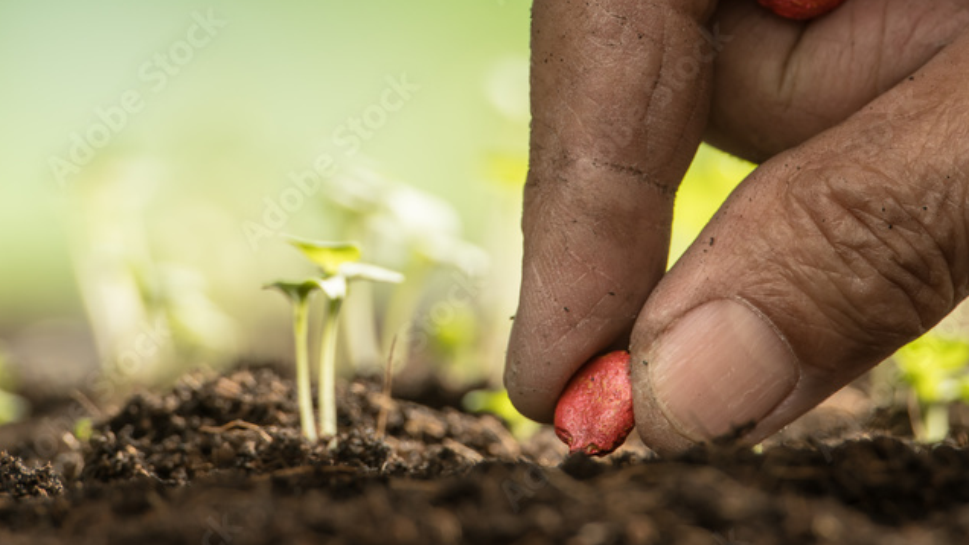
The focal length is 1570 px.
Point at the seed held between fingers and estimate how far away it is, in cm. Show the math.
Location: (598, 407)
Edge pixels: (582, 452), (616, 352)
Span in the image = √((616 − 582)² + (452 − 352)²) = 106 px
True span ≈ 1.4 cm
Distance from the camera = focal length × true span ÷ span in the image = 1570 × 1.4 ÷ 106 = 20.7 cm
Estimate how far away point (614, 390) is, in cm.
20.0
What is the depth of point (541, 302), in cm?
20.6
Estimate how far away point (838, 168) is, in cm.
18.4
